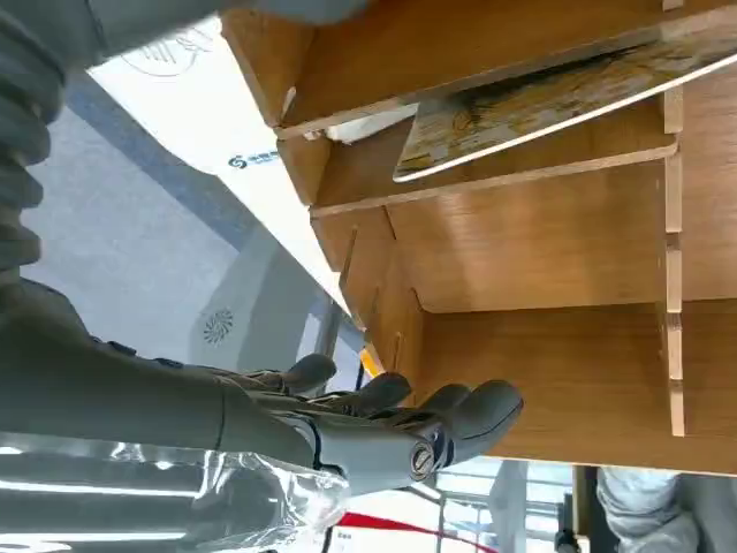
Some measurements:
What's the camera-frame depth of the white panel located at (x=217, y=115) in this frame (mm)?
213 millimetres
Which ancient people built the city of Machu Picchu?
The Inca built Machu Picchu in the 15th century.
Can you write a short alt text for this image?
A dark grey robotic hand reaches beside a wooden shelving unit in a bright indoor space.
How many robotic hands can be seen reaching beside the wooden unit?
Just one
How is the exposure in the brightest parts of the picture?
The brightest areas, such as the white surface near the top left, look washed out.
